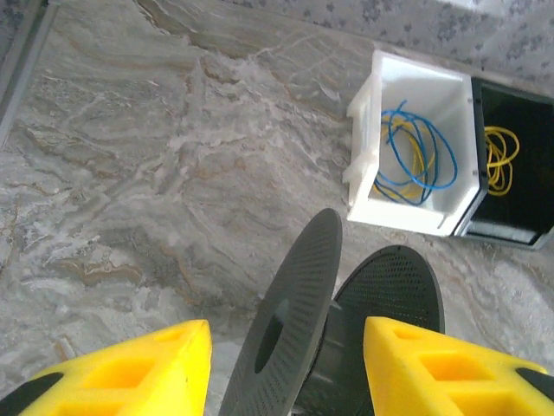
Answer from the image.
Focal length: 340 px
[request] Estimate the camera's range to the white open plastic bin seen at 363,131. (Unit: cm) No need to be exact. Reply in plain English.
[reply] Maybe 38 centimeters.
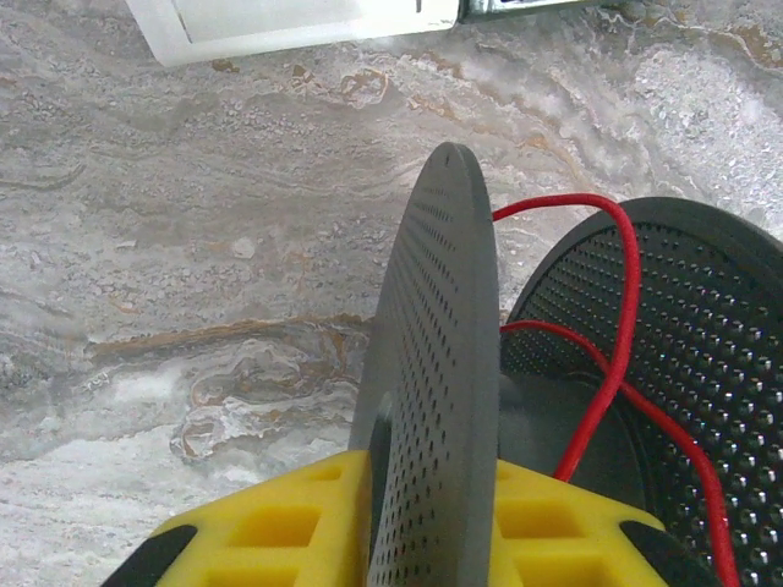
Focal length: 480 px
[request] Estimate the camera's range to the white block seen at 306,17. (Unit: cm) No need to be exact. Reply in plain English.
[reply] Maybe 18 centimeters.
